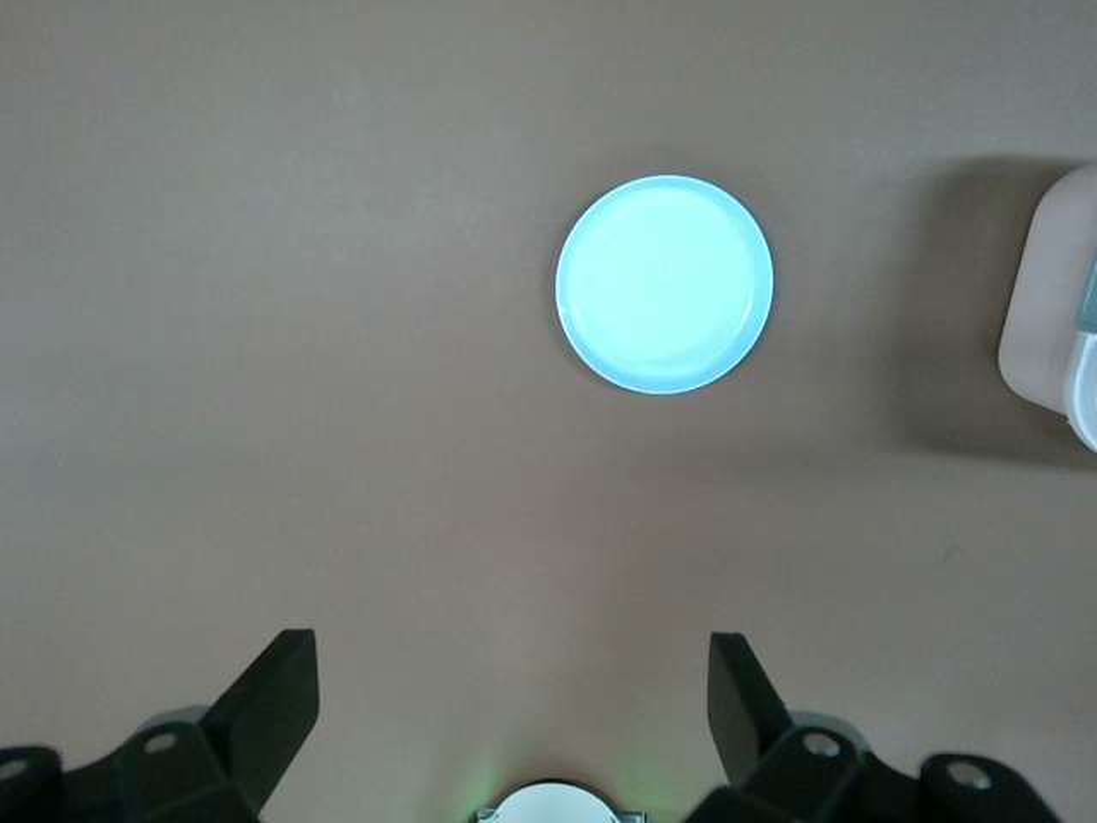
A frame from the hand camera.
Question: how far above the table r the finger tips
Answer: I'd estimate 46 centimetres.

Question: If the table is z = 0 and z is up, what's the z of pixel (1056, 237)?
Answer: Its height is 6 centimetres.

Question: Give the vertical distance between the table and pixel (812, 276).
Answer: It's 0 centimetres up.

